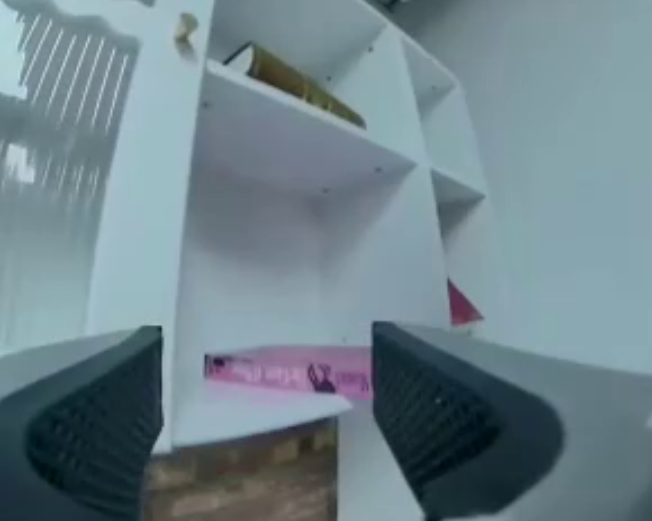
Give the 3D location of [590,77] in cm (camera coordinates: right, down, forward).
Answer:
(81.9, -48.5, 80.2)

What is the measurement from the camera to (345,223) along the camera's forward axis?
25.56 inches

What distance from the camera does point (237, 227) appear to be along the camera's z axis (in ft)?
1.821

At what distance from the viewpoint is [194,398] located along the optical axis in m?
0.318

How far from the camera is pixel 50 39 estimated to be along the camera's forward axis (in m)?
0.202

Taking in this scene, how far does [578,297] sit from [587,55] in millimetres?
716

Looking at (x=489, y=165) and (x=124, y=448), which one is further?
(x=489, y=165)

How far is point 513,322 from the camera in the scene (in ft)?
3.316

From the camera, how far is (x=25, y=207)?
32.7cm

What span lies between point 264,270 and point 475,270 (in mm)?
465

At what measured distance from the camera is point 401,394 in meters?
0.092

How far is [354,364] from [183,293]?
26.9cm

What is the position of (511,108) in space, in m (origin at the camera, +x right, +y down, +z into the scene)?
(0.632, -0.465, 0.992)

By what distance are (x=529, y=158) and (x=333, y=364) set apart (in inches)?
37.82

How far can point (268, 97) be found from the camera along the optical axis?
1.091ft

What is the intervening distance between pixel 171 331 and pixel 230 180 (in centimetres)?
38.3

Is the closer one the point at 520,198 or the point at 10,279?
the point at 10,279

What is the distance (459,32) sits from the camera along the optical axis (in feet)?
3.603

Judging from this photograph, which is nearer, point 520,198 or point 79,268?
point 79,268

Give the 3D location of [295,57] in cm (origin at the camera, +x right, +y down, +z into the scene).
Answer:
(-6.0, -44.7, 65.7)

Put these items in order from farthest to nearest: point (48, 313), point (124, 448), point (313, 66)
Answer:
point (313, 66)
point (48, 313)
point (124, 448)

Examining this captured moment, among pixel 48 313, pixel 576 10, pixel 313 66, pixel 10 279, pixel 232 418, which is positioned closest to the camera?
pixel 232 418

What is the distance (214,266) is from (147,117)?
12.81 inches
